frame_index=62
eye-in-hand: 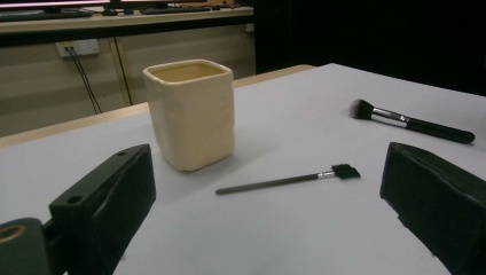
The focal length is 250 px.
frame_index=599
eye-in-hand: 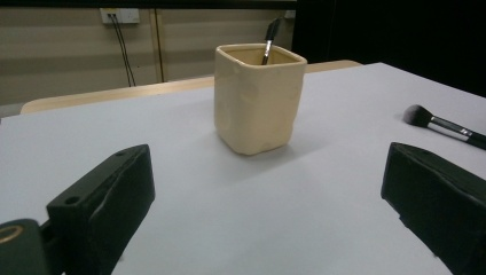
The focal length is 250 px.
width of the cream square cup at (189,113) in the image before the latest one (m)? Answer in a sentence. Width-wise, the cream square cup at (189,113) in the image before the latest one comes in at 0.094 m.
